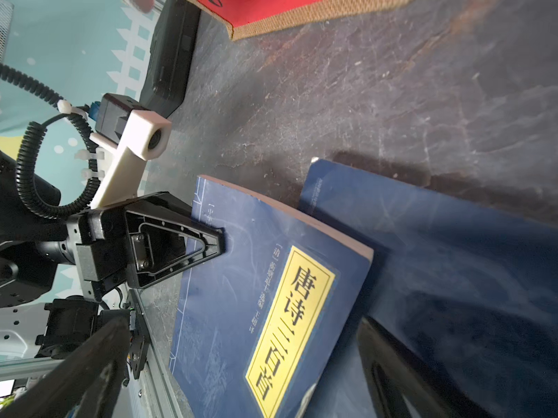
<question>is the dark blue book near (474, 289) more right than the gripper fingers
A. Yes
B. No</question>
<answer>A</answer>
